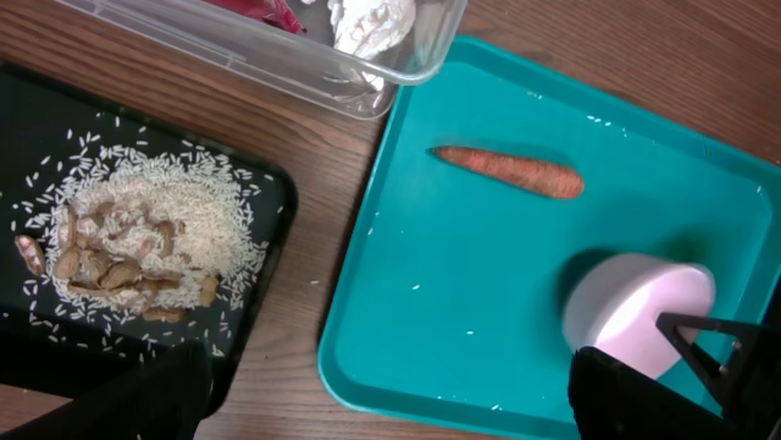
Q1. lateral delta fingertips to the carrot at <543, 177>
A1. 11.9 cm right

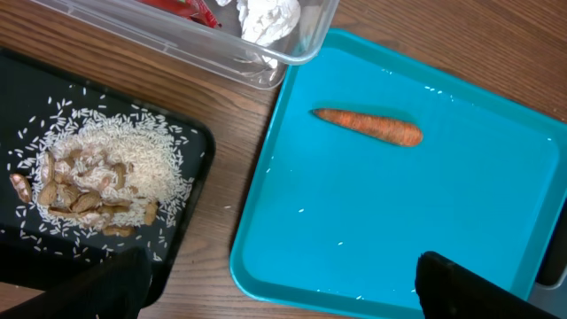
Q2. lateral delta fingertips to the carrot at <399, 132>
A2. 12.4 cm right

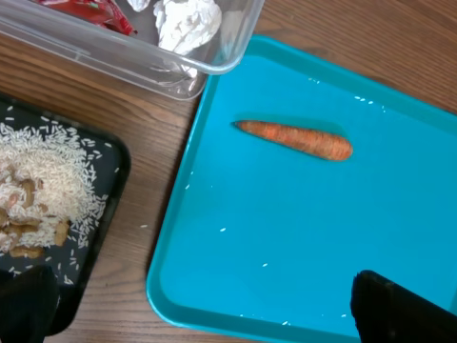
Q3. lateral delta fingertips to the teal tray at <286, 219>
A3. 8.9 cm right

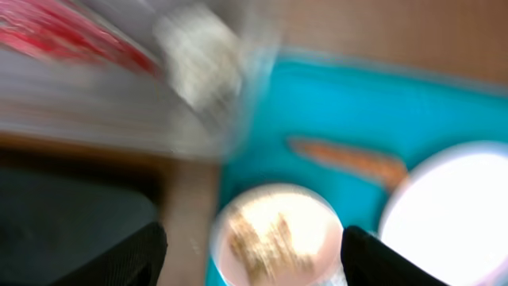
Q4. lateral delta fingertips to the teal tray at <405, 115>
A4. 15.0 cm right

